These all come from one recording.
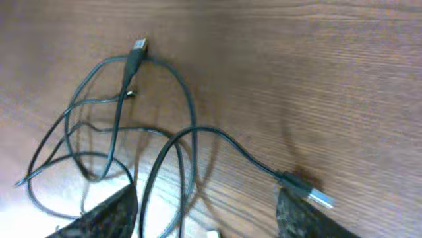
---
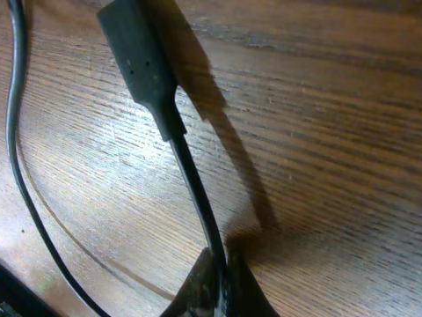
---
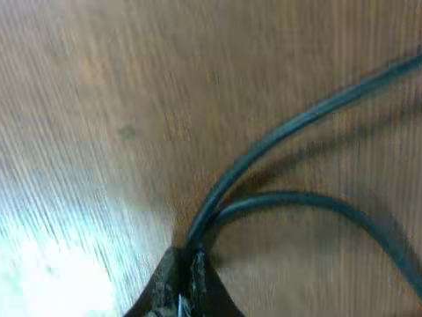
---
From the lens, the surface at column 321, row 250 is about 10.1cm away.
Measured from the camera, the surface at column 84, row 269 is 9.5cm away.
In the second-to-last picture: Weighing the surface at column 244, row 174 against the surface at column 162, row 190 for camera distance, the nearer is the surface at column 244, row 174.
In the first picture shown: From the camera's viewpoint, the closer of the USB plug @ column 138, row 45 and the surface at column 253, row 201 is the surface at column 253, row 201.
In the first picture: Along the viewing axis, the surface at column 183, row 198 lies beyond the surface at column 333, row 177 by 4.3cm.
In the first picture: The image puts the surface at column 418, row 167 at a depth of 10.8cm.
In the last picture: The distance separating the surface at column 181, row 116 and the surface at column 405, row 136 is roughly 6.9cm.
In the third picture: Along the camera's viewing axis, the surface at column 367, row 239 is 10.2cm out.
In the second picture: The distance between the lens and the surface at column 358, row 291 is 7.4cm.
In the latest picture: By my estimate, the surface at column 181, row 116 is 8.3cm from the camera.
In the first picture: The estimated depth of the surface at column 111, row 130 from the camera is 21.5cm.
